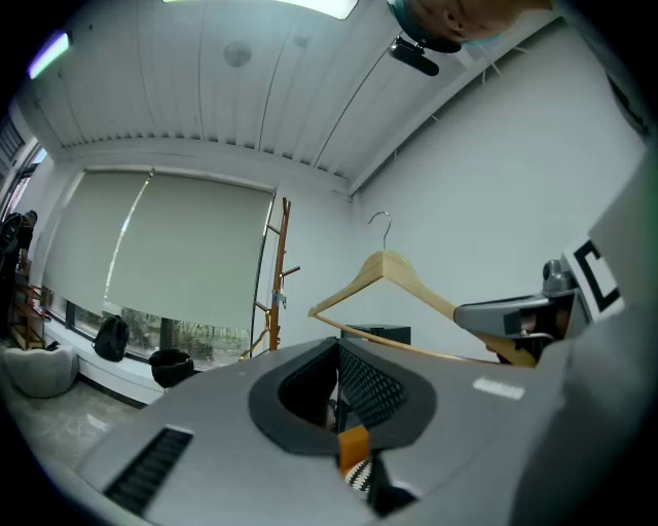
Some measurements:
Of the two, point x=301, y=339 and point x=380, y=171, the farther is point x=380, y=171.
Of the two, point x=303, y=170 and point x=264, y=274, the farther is point x=303, y=170.
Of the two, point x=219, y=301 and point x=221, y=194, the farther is point x=221, y=194.
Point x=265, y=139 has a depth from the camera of 1.46 meters.
